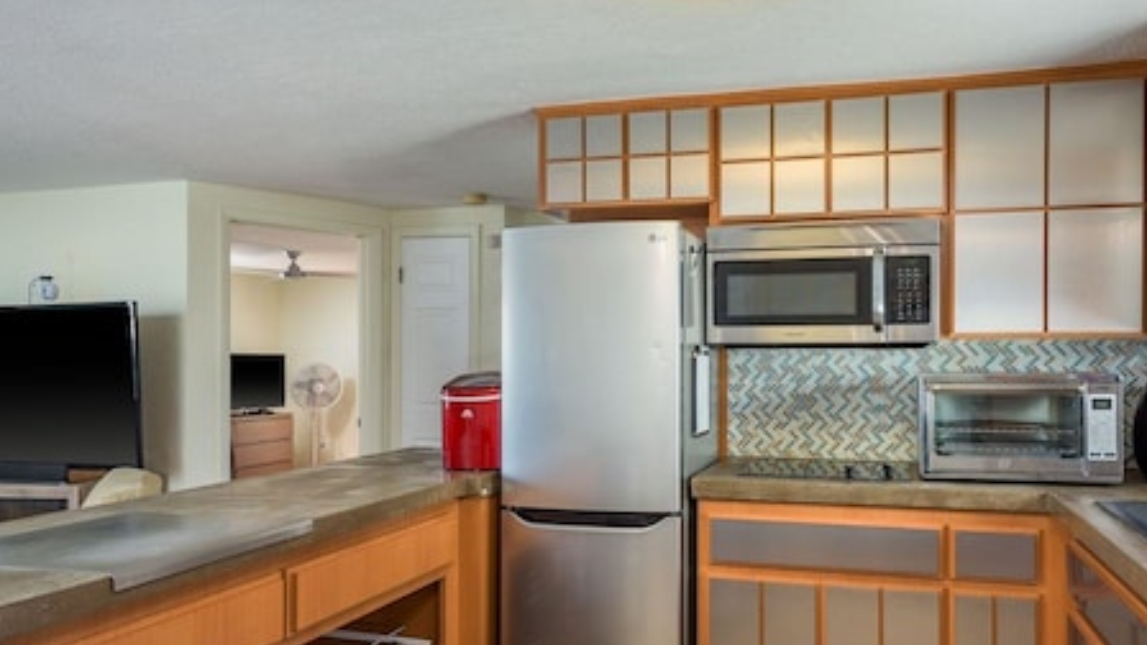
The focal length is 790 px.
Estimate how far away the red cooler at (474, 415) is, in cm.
268.2
